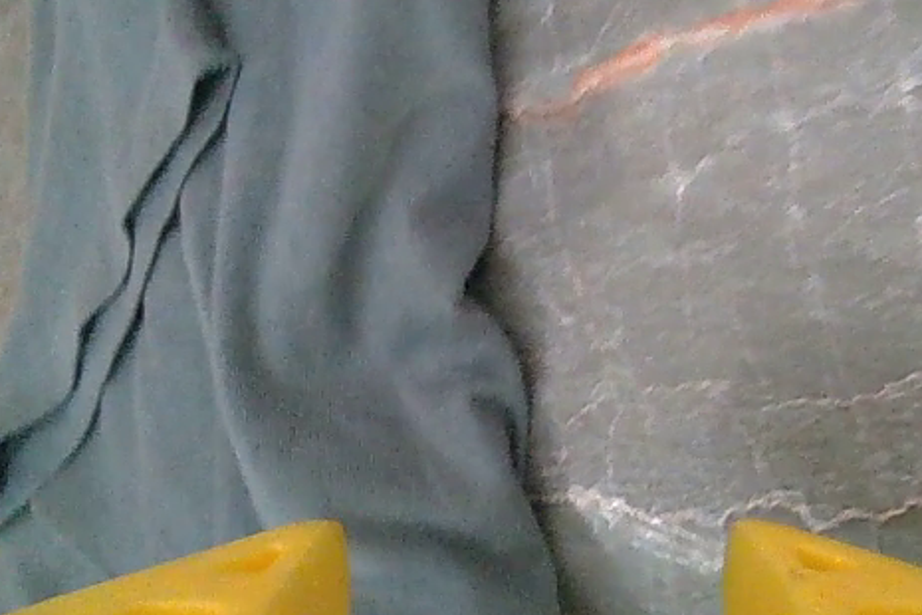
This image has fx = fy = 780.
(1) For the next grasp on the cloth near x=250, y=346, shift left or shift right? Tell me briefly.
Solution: The lateral correction needed for the cloth near x=250, y=346 is to the left.
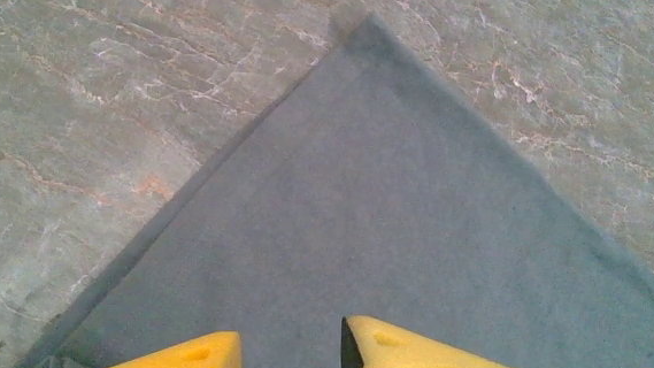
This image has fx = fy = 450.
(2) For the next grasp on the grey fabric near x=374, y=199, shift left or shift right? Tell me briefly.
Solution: The lateral correction needed for the grey fabric near x=374, y=199 is to the right.
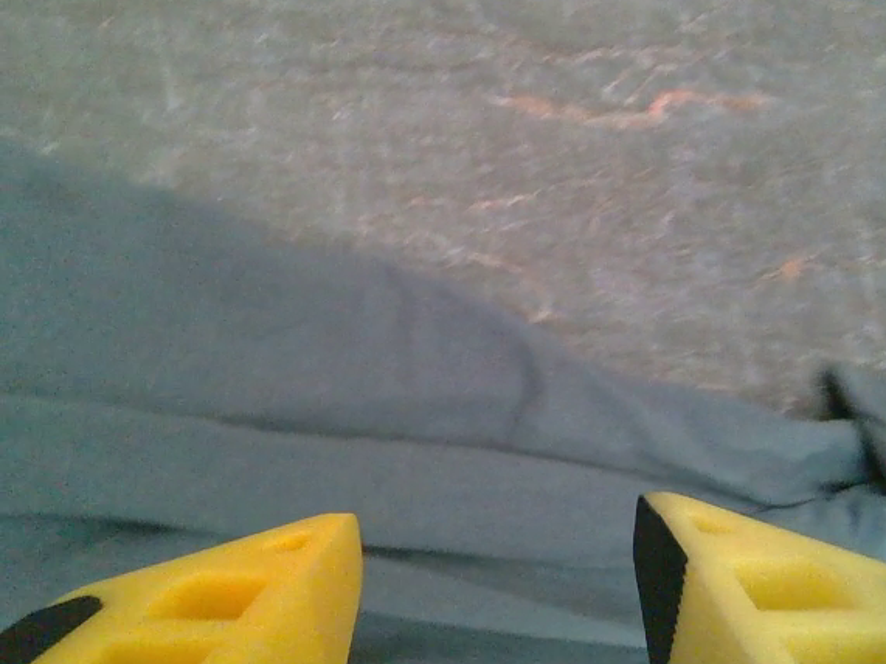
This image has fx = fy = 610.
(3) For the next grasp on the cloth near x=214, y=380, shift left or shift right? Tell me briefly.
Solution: The lateral correction needed for the cloth near x=214, y=380 is to the left.
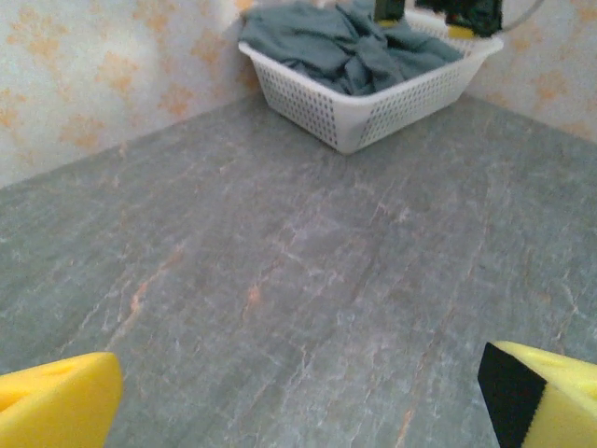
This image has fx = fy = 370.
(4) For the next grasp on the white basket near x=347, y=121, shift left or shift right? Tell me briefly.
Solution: The lateral correction needed for the white basket near x=347, y=121 is to the right.
